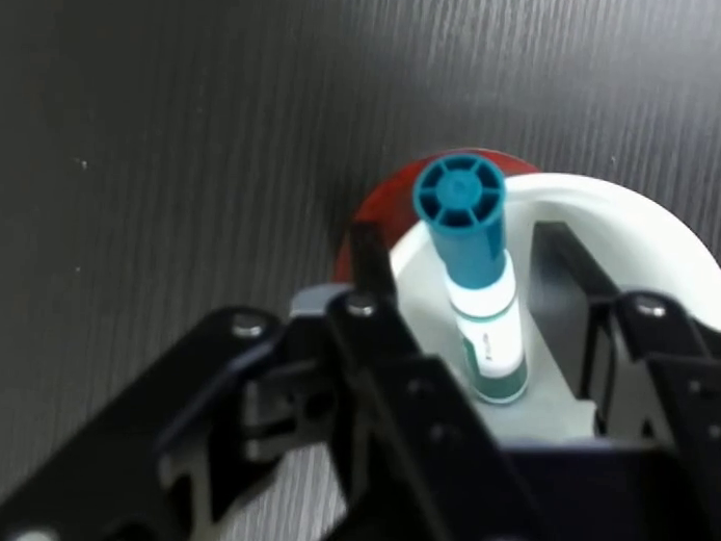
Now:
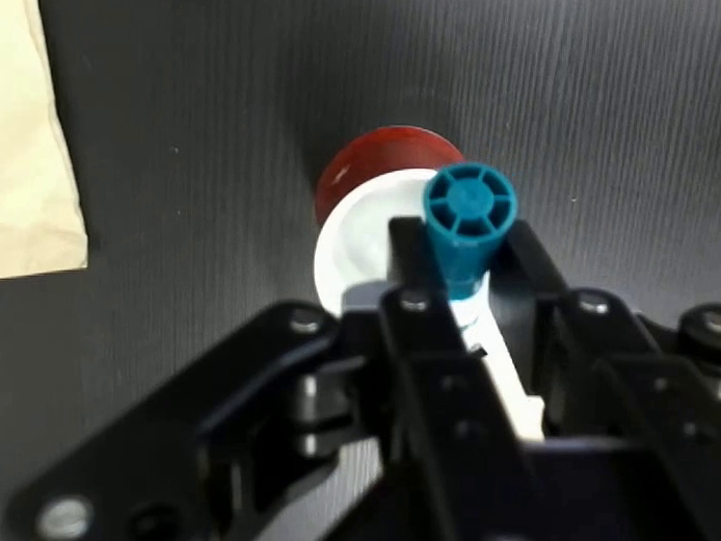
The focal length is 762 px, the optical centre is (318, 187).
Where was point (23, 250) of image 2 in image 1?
out of view
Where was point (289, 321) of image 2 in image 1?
on the gripper
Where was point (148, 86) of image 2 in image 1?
[48, 56]
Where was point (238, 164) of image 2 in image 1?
[183, 195]
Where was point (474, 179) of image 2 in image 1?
moved
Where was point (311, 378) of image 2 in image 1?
on the gripper
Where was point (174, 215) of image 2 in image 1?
[70, 273]
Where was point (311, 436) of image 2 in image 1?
on the gripper
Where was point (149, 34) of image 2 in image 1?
out of view
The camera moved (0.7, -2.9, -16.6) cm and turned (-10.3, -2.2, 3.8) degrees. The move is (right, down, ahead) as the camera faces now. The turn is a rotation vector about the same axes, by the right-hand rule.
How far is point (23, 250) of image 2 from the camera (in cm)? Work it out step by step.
Same point in image 1: out of view, so can't triangulate
Depth ≈ 43.9 cm
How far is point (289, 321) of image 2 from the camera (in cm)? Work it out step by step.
Same point in image 1: it moves with the camera, so can't triangulate
Depth ≈ 11.9 cm
